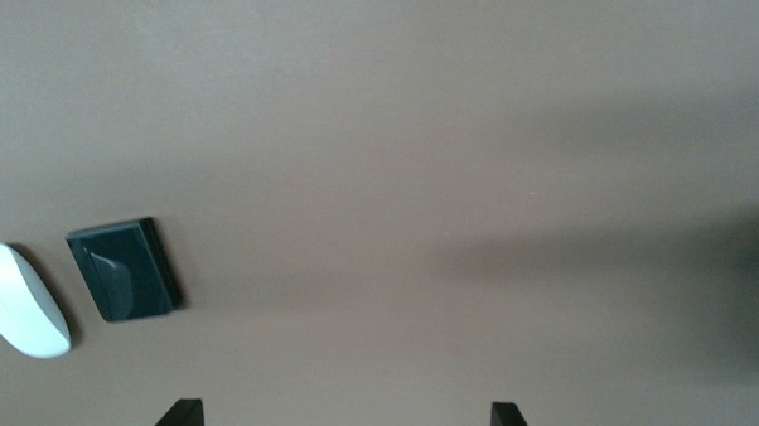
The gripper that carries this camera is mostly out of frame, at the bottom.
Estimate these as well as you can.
<question>Along the approach direction, how far is the white mouse at [15, 298] past the fingertips?</question>
<answer>26.1 cm</answer>
<question>Determine the left-right offset of the white mouse at [15, 298] from the fingertips.</question>
<answer>Left 30.9 cm</answer>
